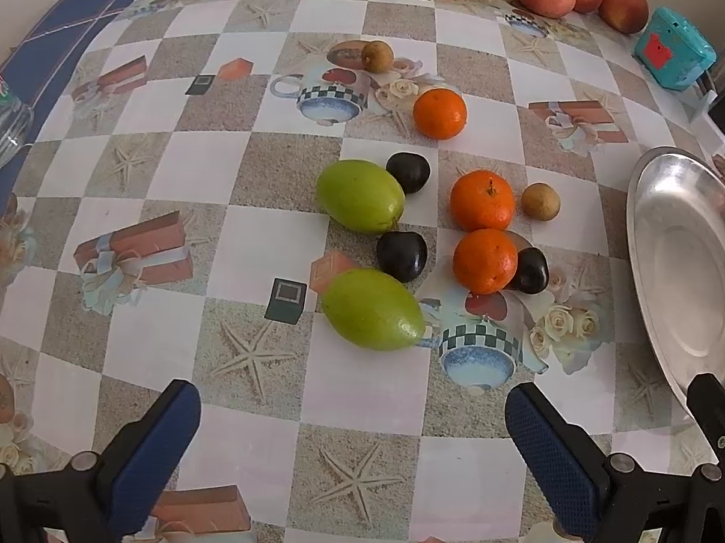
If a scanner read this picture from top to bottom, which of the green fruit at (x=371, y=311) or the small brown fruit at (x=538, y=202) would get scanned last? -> the green fruit
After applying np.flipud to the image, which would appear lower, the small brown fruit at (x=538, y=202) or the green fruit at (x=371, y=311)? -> the small brown fruit
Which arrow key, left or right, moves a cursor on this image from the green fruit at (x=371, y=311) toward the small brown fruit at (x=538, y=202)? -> right
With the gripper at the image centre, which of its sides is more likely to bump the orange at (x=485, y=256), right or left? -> right
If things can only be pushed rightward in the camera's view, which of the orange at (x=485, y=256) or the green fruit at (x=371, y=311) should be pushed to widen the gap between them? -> the orange
